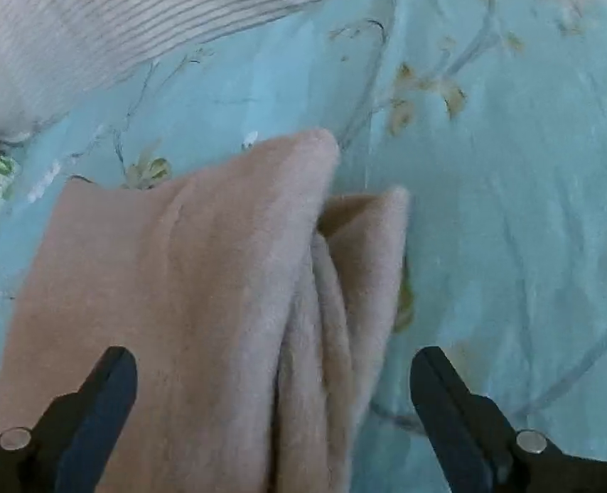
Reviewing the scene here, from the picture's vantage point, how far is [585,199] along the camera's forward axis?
13.5 centimetres

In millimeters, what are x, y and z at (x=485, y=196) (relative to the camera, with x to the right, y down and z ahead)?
(71, -19, 160)

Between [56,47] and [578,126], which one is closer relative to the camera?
[578,126]

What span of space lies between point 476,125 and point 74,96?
18.11 inches

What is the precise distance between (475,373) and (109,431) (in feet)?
0.361

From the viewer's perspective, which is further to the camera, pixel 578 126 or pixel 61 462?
pixel 578 126

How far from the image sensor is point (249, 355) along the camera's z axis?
0.124m

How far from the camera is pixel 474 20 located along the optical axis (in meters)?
0.206

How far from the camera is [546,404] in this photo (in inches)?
4.51

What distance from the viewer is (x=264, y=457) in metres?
0.115

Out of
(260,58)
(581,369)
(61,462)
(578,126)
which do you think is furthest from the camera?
(260,58)

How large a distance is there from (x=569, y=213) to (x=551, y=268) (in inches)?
0.88

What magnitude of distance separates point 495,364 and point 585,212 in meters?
0.063

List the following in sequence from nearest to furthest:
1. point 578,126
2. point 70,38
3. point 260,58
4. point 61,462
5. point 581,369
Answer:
1. point 61,462
2. point 581,369
3. point 578,126
4. point 260,58
5. point 70,38

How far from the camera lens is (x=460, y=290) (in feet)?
0.489

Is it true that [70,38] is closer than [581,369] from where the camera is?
No

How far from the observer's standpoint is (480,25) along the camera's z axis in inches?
7.98

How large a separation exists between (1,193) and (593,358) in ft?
2.149

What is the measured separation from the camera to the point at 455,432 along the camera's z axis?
0.083 meters

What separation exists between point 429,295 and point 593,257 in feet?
0.202

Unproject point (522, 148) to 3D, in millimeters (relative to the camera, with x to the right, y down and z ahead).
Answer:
(89, -39, 159)

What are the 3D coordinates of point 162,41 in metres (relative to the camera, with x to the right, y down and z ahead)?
(-0.136, -0.203, 0.385)

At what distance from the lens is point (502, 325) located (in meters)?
0.135
